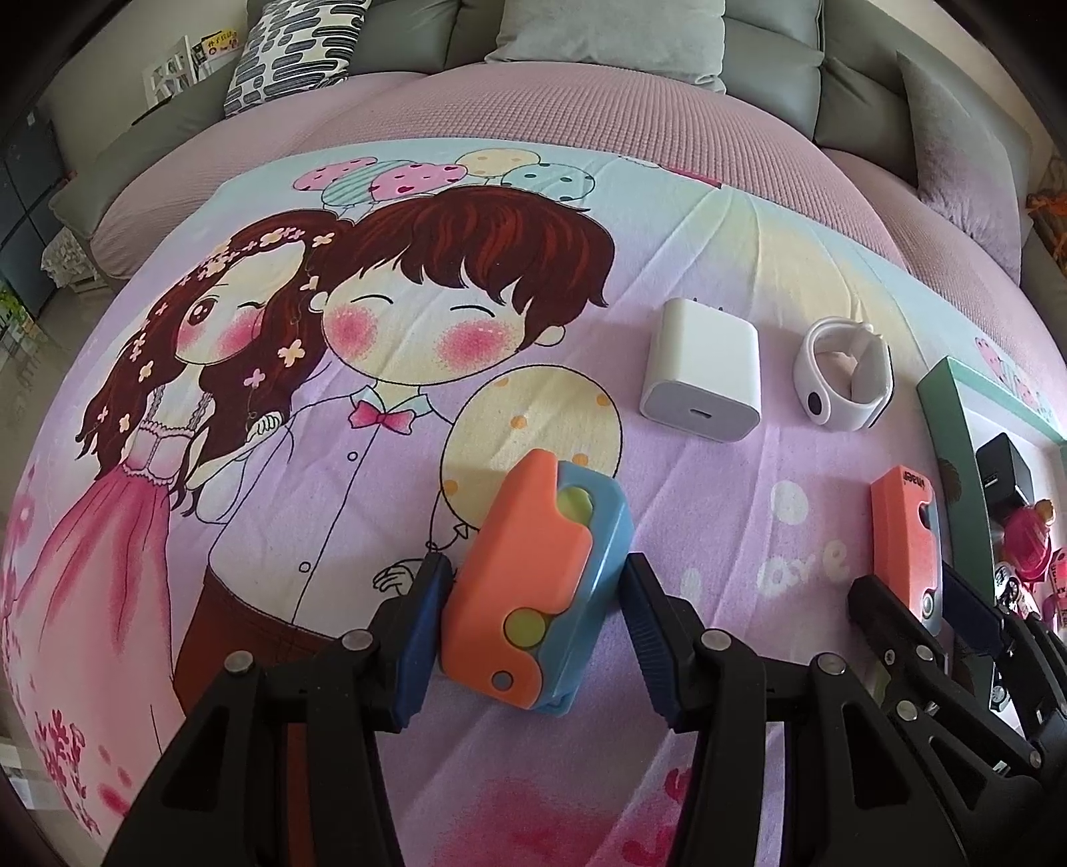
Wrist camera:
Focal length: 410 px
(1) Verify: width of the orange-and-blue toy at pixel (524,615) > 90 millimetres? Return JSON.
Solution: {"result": false}
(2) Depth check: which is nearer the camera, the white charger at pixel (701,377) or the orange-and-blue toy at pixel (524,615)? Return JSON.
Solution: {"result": "orange-and-blue toy"}
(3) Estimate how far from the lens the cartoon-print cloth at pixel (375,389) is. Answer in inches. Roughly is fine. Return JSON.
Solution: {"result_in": 6}
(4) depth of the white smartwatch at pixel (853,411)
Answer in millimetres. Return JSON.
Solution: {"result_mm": 129}
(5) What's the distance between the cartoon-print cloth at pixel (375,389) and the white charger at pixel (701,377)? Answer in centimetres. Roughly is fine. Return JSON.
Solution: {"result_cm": 12}
